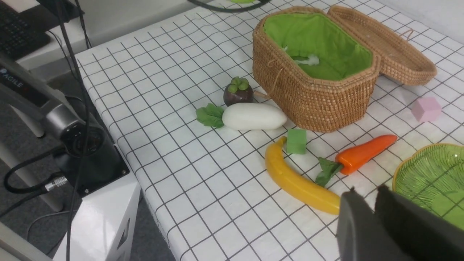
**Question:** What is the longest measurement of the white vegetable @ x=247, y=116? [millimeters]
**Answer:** About 127 mm.

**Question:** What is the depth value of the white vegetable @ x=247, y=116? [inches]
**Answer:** The camera is 25.3 in from the white vegetable @ x=247, y=116.

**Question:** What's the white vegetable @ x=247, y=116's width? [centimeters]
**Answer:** My estimate is 5.2 cm.

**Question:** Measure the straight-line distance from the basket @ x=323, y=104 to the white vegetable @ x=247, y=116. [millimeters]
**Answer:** The distance is about 145 mm.

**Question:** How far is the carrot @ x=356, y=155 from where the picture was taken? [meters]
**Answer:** It's roughly 0.577 m from the lens.

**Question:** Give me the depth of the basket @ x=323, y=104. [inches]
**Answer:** Maybe 23.4 in.

